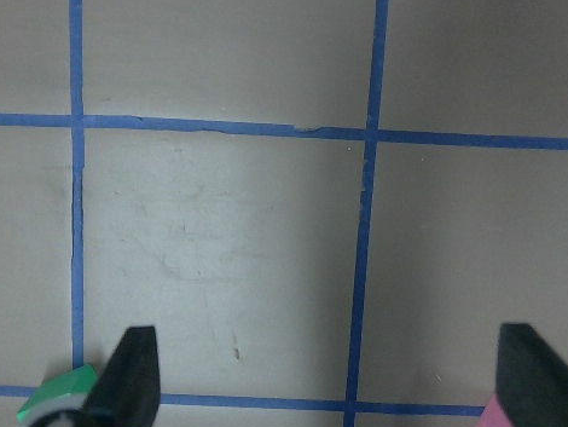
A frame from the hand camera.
Estimate depth: the surface at (406,402). (Unit: inches) A rough figure will do. 20 inches
Find the real distance, not the image one, between the surface at (404,295) and the surface at (122,85). (Unit: inches) A rough figure will do. 11 inches
Please verify whether the lens is less than 30 inches from the surface at (335,109). yes
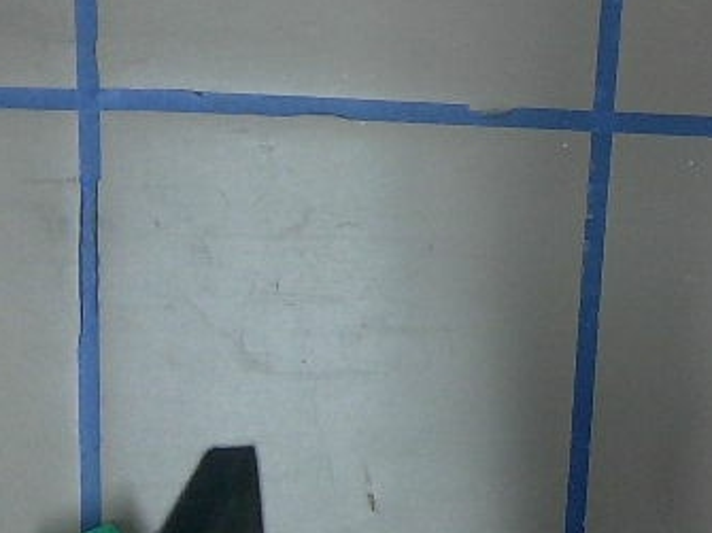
Estimate depth: the surface at (28,453). (Unit: inches) A rough figure will do. 20 inches
Find the real distance, not the image one, between the surface at (392,415) and the surface at (502,153). (Unit: inches) A rough figure will do. 5 inches
Please verify whether the lens is less than 8 inches from the surface at (88,396). no
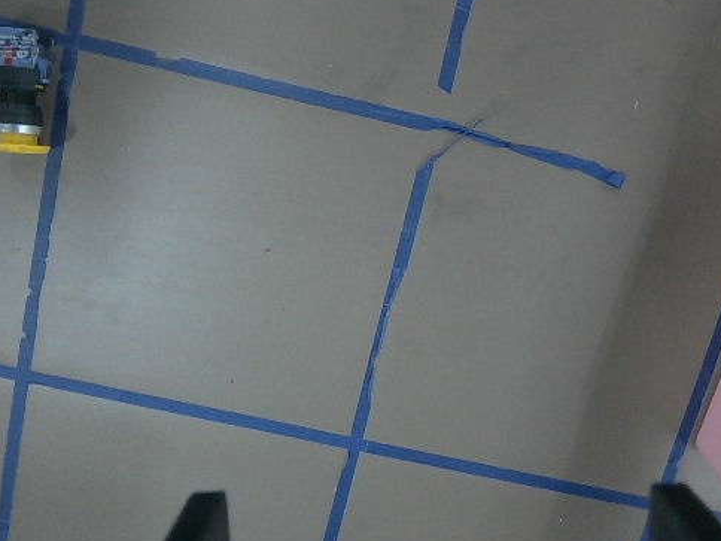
Estimate depth: the surface at (584,63). (Unit: inches) A rough figure will do. 18 inches
Find the real distance, not the image one, between the surface at (429,134) and the surface at (142,66). (Unit: inches) A rough figure will do. 8 inches
Please verify whether the lens is less than 10 inches from the surface at (550,489). no
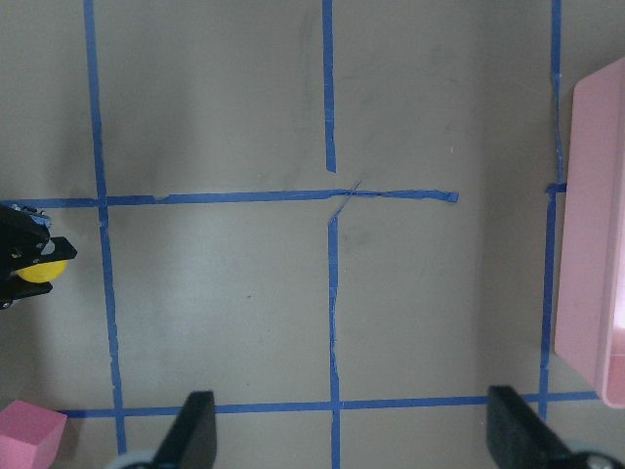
Estimate depth: the surface at (7,324). (Unit: inches) A rough figure will do. 19 inches
Find the real distance, not the image one, between the surface at (266,449) and the surface at (25,387). (Unit: inches) A rough figure will do. 11 inches
Please verify whether the lens is less than 48 inches from the surface at (426,392). yes
